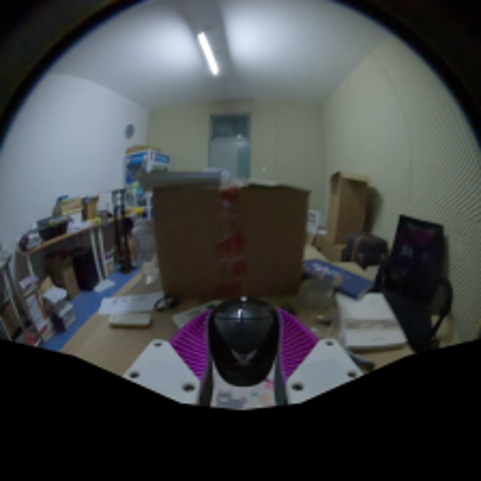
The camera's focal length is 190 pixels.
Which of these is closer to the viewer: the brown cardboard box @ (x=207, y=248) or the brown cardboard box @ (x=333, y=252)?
The brown cardboard box @ (x=207, y=248) is closer.
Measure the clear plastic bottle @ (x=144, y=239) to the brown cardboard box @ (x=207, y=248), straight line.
Around 23.7 cm.
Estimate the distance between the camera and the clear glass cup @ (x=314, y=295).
That's 46.5 cm.
